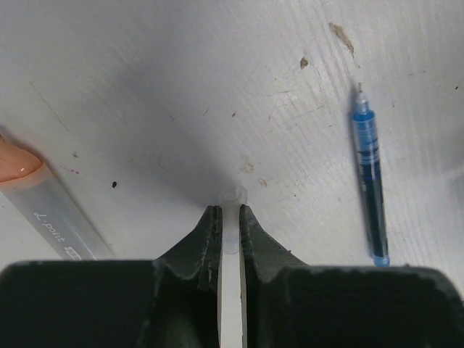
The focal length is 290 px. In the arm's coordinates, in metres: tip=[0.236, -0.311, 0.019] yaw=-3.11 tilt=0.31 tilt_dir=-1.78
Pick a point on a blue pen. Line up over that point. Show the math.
Blue pen: at (363, 117)
Going straight down, the gripper lands at: (232, 208)
Gap right in the picture ≈ 0.058 m
Gap up in the picture ≈ 0.051 m
Picture right, in the arm's axes = (cos(yaw), sin(yaw)) = (cos(-3.11), sin(-3.11)) = (-1.000, -0.032)
Picture up, in the arm's axes = (-sin(yaw), cos(yaw)) = (0.032, -1.000)
Move = gap right × picture right + gap up × picture up = 0.058 × (-1.000, -0.032) + 0.051 × (0.032, -1.000) = (-0.056, -0.053) m
Goal = tip + move = (0.236, -0.311) + (-0.056, -0.053) = (0.180, -0.364) m
Distance to move = √((-0.056)² + (-0.053)²) = 0.077 m
Lined up before the move (within 0.02 m)? 0.077 ≥ 0.02, so no
